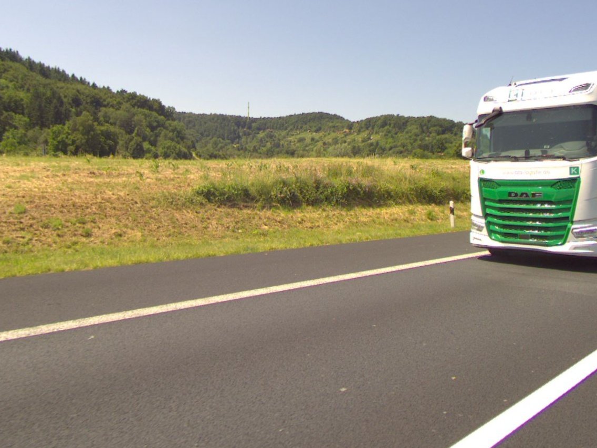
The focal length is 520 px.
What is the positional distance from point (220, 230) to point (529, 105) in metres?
8.60

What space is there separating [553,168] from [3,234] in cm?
1160

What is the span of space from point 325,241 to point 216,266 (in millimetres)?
5280

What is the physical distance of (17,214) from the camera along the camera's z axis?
12.2m

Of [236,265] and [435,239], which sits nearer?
[236,265]

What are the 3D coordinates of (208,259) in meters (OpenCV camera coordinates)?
(-1.77, 0.67, 10.11)

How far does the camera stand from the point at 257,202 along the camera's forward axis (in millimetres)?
18303

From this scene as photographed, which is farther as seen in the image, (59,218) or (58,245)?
(59,218)

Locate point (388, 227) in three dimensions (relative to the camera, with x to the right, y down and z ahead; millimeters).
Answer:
(3267, 90, 19928)

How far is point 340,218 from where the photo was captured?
1994cm

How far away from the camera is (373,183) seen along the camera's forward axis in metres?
23.3

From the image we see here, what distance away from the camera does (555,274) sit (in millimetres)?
9733

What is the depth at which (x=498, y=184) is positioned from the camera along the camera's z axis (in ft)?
36.9

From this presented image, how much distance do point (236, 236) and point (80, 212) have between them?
441 cm

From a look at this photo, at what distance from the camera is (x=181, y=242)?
518 inches

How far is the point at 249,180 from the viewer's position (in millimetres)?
19141

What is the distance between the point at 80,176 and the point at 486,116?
13289mm

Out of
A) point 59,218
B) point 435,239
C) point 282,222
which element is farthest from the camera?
point 282,222

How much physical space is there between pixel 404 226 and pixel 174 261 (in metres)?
12.9

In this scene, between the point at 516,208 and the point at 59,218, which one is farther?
the point at 59,218

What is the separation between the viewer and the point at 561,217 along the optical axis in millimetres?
10465

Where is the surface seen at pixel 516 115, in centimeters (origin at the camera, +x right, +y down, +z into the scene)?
(441, -216, 1122)

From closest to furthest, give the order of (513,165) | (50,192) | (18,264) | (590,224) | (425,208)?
(18,264)
(590,224)
(513,165)
(50,192)
(425,208)
